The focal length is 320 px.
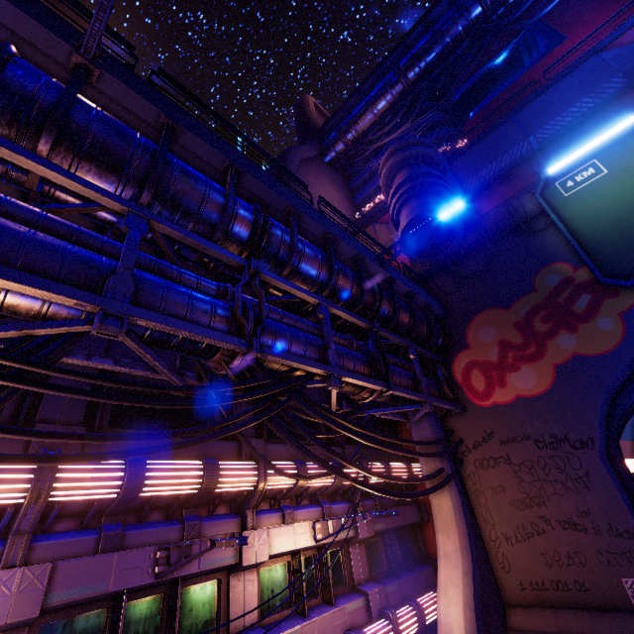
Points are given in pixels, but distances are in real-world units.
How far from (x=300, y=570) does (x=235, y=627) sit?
229cm

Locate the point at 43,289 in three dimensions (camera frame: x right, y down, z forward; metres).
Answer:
(-3.60, -0.36, 4.16)

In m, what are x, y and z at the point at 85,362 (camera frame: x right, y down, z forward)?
(-4.28, 0.83, 5.87)

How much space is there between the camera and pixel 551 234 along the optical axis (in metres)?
13.2

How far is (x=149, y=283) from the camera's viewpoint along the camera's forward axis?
564 centimetres

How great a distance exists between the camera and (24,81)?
487cm

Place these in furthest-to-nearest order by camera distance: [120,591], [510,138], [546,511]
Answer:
[510,138] → [546,511] → [120,591]

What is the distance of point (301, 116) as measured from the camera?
4156 cm

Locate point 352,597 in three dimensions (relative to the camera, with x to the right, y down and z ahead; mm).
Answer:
(1155, 9226, 10414)

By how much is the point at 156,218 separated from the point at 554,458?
14.1 meters

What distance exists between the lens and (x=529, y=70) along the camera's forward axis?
92.6 ft

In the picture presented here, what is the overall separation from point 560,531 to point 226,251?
13449 millimetres

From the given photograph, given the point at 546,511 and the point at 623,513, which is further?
the point at 546,511

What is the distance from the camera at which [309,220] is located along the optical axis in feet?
30.4

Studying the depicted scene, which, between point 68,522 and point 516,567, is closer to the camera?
point 68,522

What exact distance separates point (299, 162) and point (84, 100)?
29.0 metres

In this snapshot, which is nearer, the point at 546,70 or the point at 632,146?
the point at 632,146

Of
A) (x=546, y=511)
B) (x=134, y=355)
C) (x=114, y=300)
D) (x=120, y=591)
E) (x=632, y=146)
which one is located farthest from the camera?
(x=632, y=146)

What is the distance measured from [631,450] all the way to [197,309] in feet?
76.7

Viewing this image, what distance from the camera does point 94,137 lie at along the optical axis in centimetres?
545

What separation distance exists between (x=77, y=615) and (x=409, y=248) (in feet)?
48.0

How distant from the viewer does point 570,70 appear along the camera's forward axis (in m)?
16.8

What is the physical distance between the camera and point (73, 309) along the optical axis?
16.0 feet
